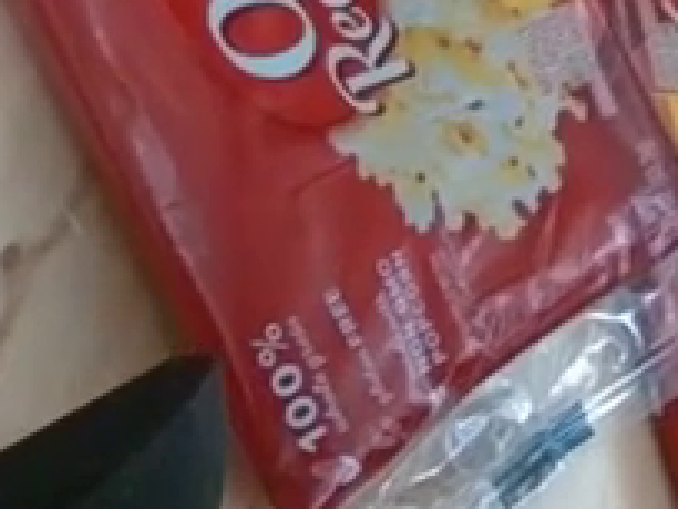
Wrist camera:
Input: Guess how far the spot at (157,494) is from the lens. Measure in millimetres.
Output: Depth: 92 mm.
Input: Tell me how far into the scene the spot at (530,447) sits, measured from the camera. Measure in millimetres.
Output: I'd say 166 mm.
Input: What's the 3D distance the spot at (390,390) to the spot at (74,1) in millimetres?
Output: Best guess: 64 mm.
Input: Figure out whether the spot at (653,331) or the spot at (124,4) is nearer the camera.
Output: That's the spot at (124,4).
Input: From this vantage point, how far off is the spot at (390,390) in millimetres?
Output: I'd say 144 mm.
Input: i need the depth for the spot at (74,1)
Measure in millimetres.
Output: The spot at (74,1) sits about 134 mm away.
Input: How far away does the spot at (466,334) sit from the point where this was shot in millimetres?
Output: Maybe 152 mm.
